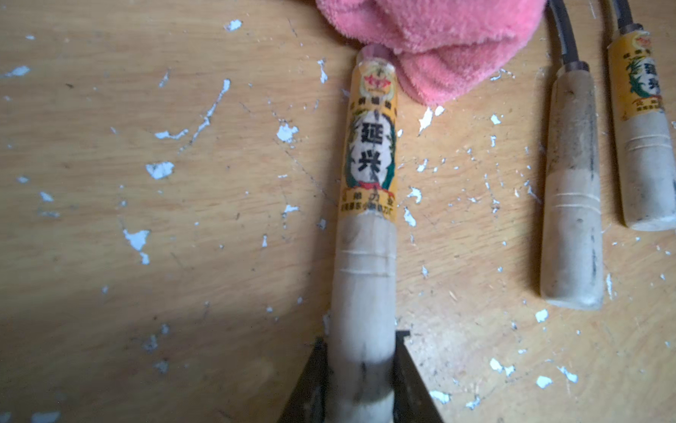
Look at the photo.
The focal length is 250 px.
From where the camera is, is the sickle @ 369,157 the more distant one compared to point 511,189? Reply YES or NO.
NO
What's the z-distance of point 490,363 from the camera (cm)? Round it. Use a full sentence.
The camera sees point 490,363 at a depth of 12 centimetres.
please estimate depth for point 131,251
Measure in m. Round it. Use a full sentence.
The range from the camera to point 131,251 is 0.10 metres.
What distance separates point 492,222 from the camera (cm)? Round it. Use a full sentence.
From where the picture was taken, point 492,222 is about 13 centimetres away.
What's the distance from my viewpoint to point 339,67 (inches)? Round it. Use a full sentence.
Measured from the camera, point 339,67 is 5 inches away.
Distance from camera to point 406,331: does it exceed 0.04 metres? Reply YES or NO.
YES
